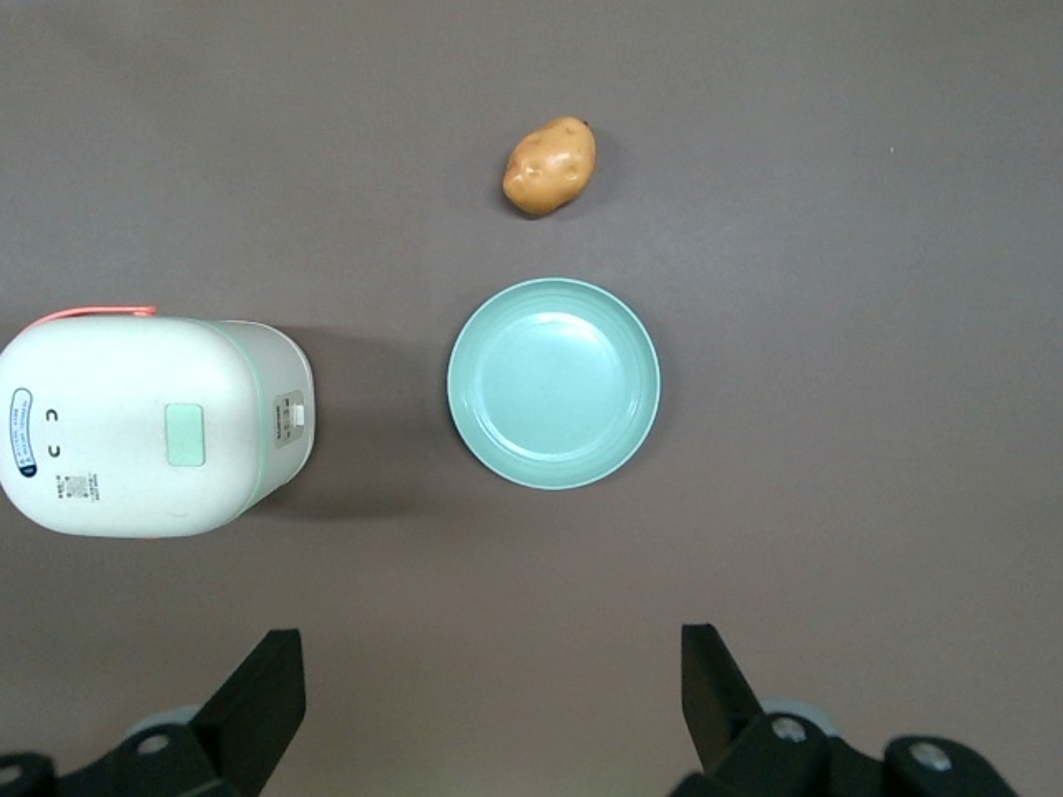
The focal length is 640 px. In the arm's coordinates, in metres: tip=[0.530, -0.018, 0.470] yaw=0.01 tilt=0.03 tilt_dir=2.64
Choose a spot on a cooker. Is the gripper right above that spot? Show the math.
Cooker: at (145, 427)
Going straight down, the gripper lands at: (542, 399)
Offset right in the picture ≈ -0.272 m
Offset up in the picture ≈ 0.007 m (measured in the arm's xy plane; from this camera angle, the point appears below the landing spot)
Picture right, in the arm's axes = (cos(yaw), sin(yaw)) = (cos(0.01), sin(0.01)) = (1.000, 0.010)
Picture up, in the arm's axes = (-sin(yaw), cos(yaw)) = (-0.010, 1.000)
Move = offset right × picture right + offset up × picture up = -0.272 × (1.000, 0.010) + 0.007 × (-0.010, 1.000) = (-0.272, 0.004) m
Goal = tip + move = (0.530, -0.018) + (-0.272, 0.004) = (0.258, -0.014) m
Distance to move = √((-0.272)² + 0.004²) = 0.272 m
Lined up (within 0.02 m)? 0.272 ≥ 0.02, so no
